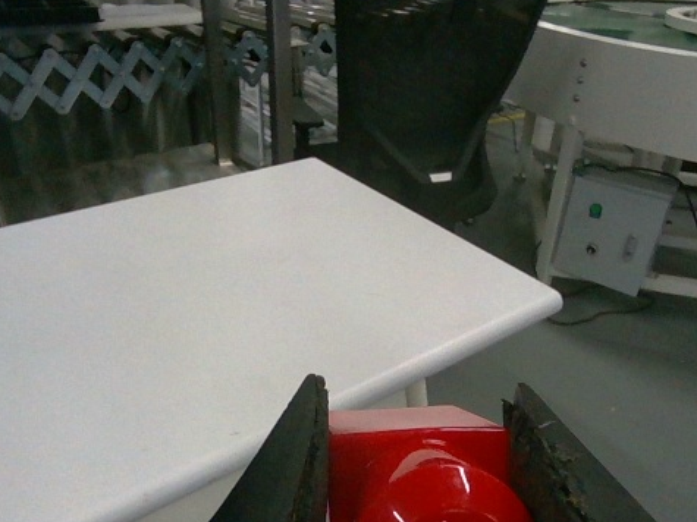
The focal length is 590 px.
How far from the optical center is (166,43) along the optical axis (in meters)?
1.721

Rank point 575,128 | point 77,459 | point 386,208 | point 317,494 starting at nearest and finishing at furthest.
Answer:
point 317,494
point 77,459
point 386,208
point 575,128

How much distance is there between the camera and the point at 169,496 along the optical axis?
40.4 cm

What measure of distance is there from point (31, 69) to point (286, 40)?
78.5 centimetres

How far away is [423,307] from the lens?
595mm

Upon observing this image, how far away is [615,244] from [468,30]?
78.8 centimetres

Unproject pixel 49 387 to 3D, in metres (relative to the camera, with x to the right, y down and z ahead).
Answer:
(-0.246, 0.105, 0.484)

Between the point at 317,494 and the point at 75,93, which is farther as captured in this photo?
the point at 75,93

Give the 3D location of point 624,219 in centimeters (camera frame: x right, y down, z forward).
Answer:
(76.5, -11.5, 162.8)

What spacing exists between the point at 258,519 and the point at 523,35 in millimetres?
1438

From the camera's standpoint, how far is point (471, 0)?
1.206 meters

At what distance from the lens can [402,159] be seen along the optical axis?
138.6 cm

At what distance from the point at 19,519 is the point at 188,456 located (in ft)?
0.357

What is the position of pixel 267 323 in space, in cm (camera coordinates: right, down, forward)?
(-7.8, 6.1, 56.9)

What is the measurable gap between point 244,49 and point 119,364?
1532 mm

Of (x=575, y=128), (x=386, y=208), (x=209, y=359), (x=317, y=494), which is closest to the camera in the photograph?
(x=317, y=494)

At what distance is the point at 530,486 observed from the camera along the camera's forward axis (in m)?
0.082

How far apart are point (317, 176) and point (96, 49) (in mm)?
1052

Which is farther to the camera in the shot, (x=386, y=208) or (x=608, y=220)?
(x=608, y=220)

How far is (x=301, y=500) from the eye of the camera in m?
0.074

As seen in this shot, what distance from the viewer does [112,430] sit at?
442mm

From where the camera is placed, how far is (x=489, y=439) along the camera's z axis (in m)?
0.093

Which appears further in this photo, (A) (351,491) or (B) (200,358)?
(B) (200,358)
